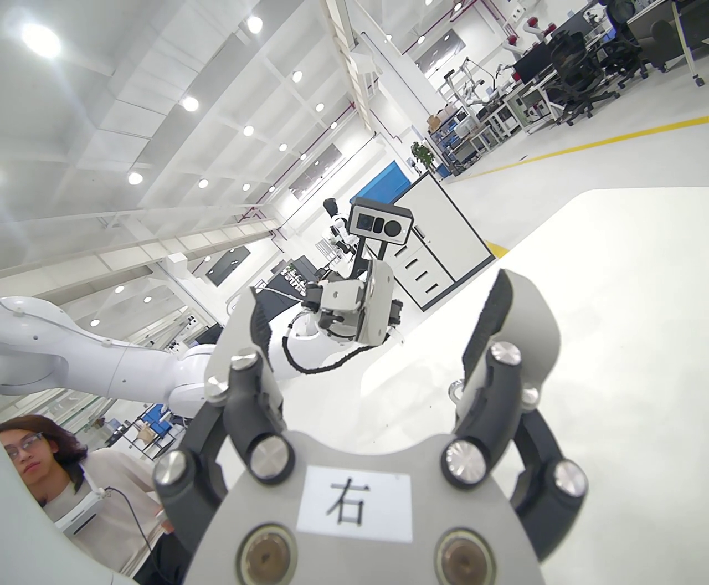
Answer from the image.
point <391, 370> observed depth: 1.8 ft
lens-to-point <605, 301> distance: 0.9 ft
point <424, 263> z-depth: 7.4 ft
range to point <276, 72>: 12.9 ft
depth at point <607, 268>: 1.0 ft
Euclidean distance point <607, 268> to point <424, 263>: 6.5 ft
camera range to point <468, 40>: 17.8 ft
